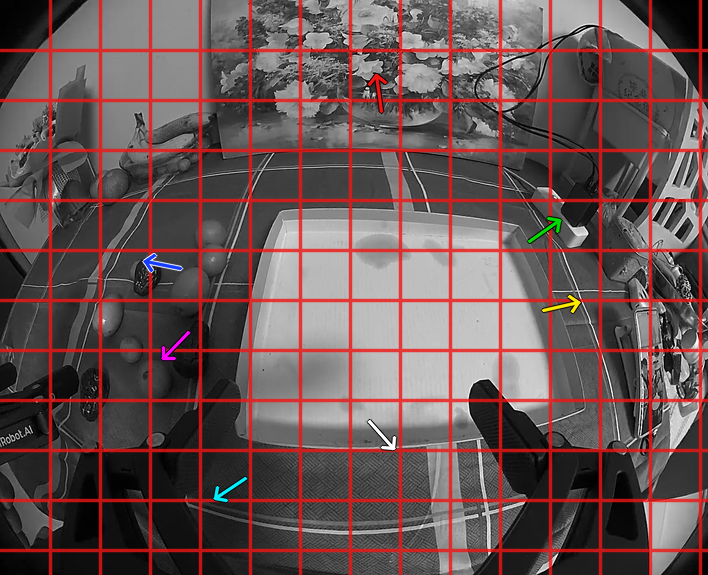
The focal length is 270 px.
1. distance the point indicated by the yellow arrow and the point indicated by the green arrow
5.9 in.
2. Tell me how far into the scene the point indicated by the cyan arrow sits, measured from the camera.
5.9 in.
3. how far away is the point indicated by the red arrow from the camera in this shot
12.8 in.
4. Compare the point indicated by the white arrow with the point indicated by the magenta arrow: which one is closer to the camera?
The point indicated by the white arrow.
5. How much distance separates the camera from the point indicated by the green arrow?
12.7 in.
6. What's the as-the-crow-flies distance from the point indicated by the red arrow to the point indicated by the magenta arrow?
19.4 in.
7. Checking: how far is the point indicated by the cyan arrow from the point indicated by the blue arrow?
10.2 in.
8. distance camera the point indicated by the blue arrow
9.7 in.
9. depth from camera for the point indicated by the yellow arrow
10.3 in.
